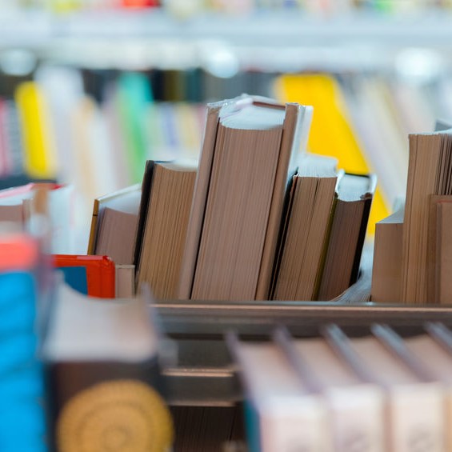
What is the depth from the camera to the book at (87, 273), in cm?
209.8
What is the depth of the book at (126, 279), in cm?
211.5
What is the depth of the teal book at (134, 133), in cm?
403.6
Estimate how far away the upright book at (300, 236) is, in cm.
226.1
